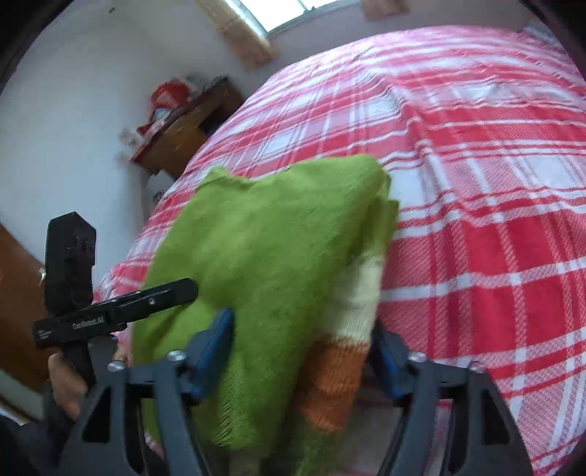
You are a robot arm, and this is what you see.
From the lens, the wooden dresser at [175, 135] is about 139 cm away.
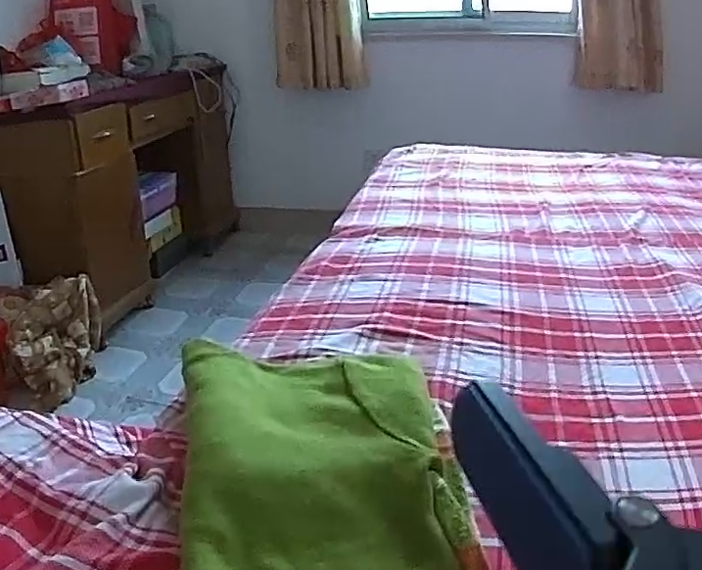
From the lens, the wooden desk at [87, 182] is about 164 cm away.
